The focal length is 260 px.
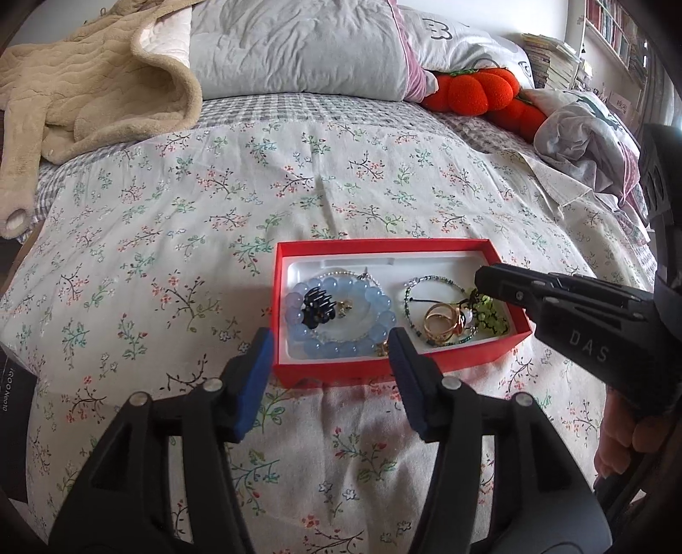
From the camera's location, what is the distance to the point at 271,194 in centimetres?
33.2

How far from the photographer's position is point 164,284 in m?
0.213

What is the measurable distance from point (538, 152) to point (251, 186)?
0.698 metres

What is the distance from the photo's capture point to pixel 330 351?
15.3 cm

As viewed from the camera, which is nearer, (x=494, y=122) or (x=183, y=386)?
(x=183, y=386)

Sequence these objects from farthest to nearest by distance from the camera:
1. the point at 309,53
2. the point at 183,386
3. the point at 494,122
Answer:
1. the point at 494,122
2. the point at 309,53
3. the point at 183,386

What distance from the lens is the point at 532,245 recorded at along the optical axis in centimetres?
28.4

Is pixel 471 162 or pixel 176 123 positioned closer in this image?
pixel 176 123

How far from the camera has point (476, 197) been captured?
367mm

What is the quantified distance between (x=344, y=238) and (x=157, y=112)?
0.476 meters

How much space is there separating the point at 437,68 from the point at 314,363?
862 millimetres

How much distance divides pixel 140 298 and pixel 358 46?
2.135 feet

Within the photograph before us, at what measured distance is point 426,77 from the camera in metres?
0.547

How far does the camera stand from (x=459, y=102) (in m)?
0.571

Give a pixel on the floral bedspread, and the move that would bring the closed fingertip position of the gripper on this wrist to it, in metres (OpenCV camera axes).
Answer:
[170, 255], offset (-0.165, -0.048, 0.106)

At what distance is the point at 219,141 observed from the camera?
1.125 feet

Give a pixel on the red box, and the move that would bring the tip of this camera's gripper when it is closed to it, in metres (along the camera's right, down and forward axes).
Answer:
(294, 375), offset (-0.020, 0.028, 0.015)

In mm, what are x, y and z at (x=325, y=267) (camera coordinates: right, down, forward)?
(-3, -1, 195)

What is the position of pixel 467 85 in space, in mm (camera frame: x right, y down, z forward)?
(392, -519, 534)
